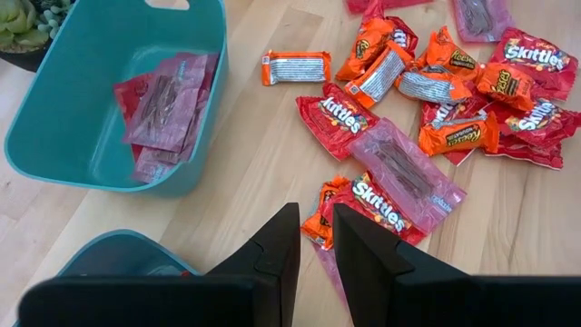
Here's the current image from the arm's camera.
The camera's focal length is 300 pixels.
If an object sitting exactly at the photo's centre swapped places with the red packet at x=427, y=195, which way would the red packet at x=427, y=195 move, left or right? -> left
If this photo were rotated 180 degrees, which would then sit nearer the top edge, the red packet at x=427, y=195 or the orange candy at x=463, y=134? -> the red packet
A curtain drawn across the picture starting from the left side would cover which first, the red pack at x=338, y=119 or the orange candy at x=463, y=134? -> the red pack
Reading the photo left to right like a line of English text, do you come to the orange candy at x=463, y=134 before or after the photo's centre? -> after
